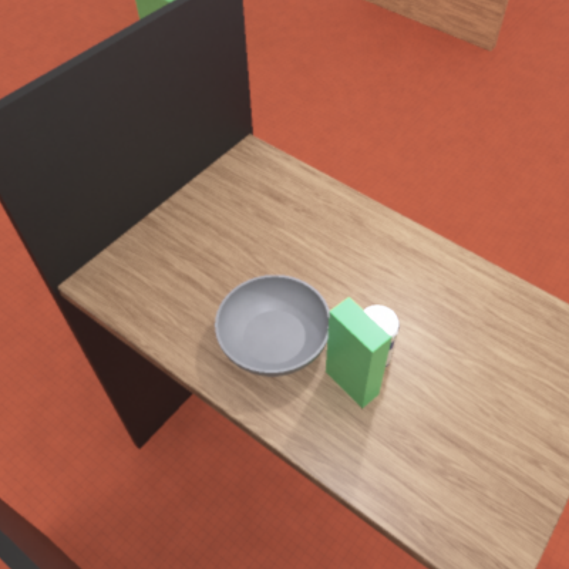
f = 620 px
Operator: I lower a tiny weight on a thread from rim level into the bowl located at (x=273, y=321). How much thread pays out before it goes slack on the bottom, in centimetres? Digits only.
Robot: 5
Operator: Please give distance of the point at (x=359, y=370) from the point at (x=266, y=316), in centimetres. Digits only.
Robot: 26
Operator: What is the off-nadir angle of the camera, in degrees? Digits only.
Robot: 36
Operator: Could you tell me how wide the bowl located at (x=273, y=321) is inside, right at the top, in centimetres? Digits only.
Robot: 20
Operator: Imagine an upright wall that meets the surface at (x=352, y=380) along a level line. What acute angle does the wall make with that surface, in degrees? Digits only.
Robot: 0
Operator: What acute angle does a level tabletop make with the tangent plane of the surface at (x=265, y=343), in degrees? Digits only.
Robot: 0
